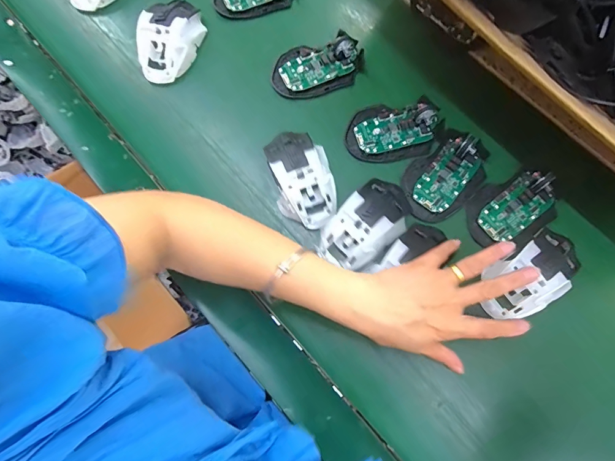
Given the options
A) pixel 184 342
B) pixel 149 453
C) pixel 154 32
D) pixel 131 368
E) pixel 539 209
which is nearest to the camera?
pixel 149 453

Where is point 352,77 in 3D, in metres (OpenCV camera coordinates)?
(0.059, -0.193, 0.456)

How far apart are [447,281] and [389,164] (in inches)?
6.29

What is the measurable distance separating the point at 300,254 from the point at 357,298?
0.213 feet

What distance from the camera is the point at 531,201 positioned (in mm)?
387

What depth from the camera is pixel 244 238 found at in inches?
12.82

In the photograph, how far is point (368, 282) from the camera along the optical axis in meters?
0.328

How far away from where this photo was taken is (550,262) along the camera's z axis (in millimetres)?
339

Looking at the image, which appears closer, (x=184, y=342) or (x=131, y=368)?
(x=131, y=368)

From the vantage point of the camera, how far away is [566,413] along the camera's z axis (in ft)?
1.201

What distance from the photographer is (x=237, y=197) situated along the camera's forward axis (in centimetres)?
42.7

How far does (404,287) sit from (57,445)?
0.255 meters

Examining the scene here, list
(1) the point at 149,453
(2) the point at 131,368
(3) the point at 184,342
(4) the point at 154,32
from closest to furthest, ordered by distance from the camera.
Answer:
1. (1) the point at 149,453
2. (2) the point at 131,368
3. (4) the point at 154,32
4. (3) the point at 184,342

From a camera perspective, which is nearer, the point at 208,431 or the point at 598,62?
the point at 208,431

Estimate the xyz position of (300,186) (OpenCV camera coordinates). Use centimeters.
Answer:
(-0.7, -4.7, 39.0)

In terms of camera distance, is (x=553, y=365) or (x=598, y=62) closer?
(x=598, y=62)

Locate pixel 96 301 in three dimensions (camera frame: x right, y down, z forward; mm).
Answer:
(-144, 49, 265)

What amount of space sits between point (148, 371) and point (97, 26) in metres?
0.465

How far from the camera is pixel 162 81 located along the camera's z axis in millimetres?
468

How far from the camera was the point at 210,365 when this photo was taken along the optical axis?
0.492 metres

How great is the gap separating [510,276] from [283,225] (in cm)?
23.7

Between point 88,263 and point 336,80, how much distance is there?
34.2 cm

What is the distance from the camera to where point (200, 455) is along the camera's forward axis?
252 mm
